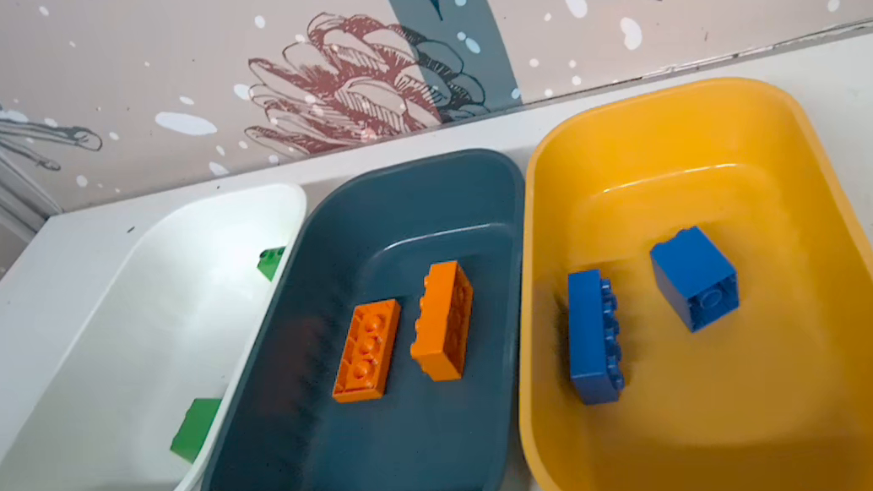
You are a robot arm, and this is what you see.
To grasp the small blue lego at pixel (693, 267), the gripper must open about 3.8 cm.
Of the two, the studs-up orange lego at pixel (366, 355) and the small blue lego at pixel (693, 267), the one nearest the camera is the small blue lego.
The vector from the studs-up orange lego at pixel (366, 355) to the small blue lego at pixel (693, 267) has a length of 21.3 cm.
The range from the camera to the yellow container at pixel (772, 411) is 28.3 cm.
